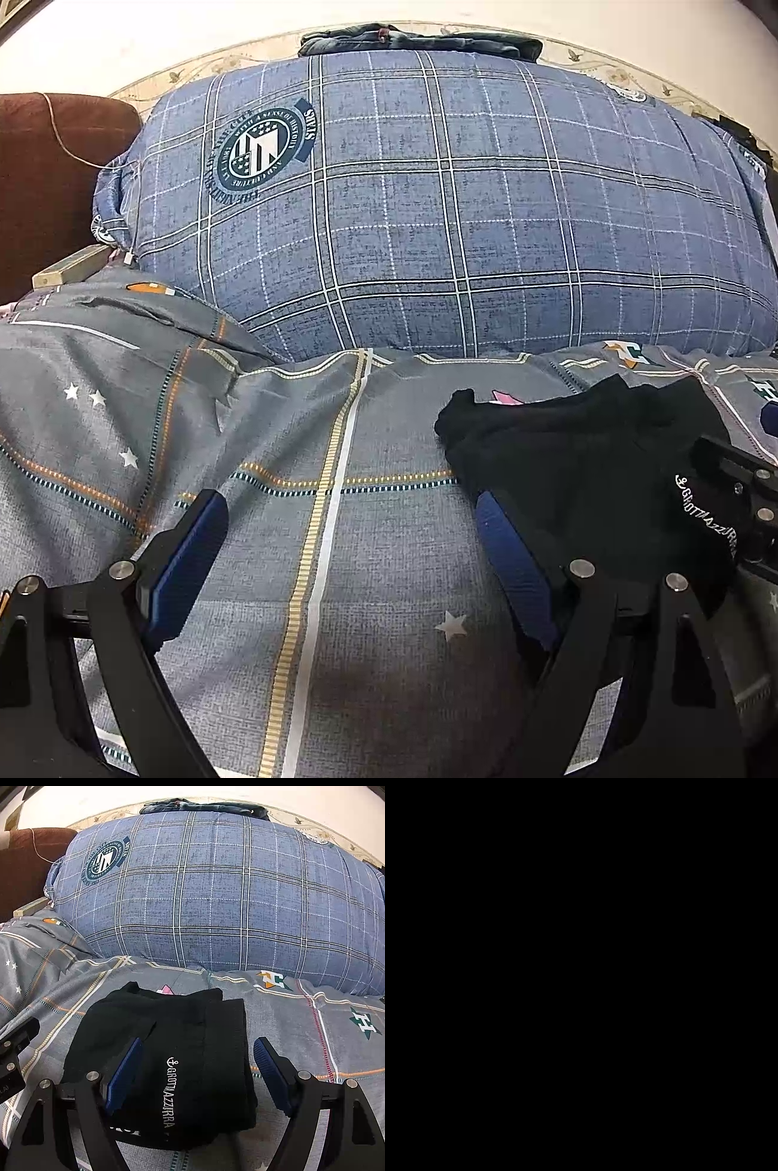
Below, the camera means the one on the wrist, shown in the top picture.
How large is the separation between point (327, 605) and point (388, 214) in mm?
400

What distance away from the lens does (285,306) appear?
42.9 centimetres

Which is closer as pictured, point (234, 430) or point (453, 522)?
point (453, 522)

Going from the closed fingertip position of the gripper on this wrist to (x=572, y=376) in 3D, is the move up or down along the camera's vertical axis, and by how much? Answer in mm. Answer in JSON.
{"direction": "up", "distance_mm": 49}

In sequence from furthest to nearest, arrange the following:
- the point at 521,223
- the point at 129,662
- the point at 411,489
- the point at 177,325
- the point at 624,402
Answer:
the point at 521,223 → the point at 177,325 → the point at 411,489 → the point at 624,402 → the point at 129,662

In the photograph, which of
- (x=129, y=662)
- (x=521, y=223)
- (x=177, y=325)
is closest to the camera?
(x=129, y=662)

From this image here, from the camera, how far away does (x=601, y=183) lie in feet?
1.302

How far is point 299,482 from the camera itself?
259 millimetres

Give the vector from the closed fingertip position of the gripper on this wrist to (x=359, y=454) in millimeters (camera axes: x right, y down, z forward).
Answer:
(-9, 15, 153)

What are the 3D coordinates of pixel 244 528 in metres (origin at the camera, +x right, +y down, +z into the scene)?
(-0.095, 0.093, 0.220)

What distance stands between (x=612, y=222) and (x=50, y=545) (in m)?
0.671

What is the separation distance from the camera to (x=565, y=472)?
17.2 centimetres

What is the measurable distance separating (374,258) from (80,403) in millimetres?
344

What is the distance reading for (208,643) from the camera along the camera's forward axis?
0.146m

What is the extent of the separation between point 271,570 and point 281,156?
0.454m

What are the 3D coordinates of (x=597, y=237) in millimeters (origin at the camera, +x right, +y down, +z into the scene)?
(288, -202, 413)

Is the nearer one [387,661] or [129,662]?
[129,662]

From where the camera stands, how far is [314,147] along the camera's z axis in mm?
386

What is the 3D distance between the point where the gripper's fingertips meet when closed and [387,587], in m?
0.092

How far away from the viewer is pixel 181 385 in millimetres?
311

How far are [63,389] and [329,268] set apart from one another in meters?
0.316

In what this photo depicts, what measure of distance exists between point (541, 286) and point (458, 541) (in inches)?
13.65

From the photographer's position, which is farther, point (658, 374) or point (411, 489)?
point (658, 374)

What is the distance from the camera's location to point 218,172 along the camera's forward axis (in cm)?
38.9

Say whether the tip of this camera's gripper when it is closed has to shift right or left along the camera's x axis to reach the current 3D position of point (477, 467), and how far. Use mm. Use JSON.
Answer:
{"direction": "right", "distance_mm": 61}

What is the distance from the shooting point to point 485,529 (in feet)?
0.350

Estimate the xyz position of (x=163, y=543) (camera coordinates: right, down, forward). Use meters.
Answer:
(-0.055, 0.039, 0.073)
